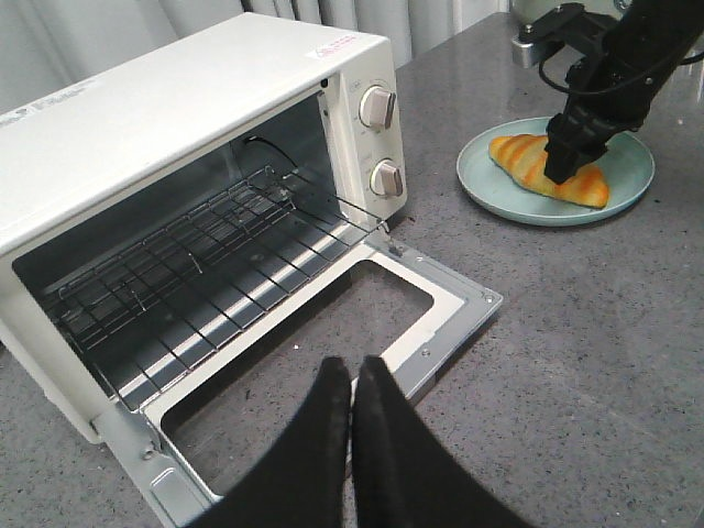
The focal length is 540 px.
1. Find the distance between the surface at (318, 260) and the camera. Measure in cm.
49.6 cm
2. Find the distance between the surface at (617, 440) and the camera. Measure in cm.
37.0 cm
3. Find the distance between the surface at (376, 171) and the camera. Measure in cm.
49.9 cm
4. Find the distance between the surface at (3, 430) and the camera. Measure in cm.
45.2 cm
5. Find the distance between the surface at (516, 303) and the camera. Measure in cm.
47.5 cm
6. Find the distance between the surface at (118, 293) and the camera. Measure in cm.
49.4 cm
